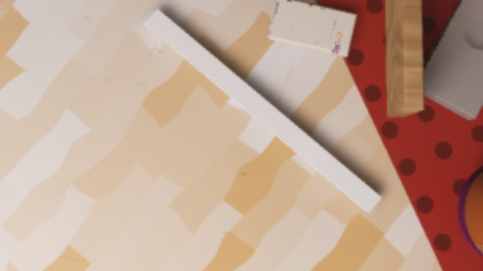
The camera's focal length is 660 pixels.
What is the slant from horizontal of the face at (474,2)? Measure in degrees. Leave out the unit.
0
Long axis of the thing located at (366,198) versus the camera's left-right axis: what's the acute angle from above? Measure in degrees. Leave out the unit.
40
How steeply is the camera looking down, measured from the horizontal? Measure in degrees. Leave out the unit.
87
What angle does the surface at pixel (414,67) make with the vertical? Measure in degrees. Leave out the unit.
90
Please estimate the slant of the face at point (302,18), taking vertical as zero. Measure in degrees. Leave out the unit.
90
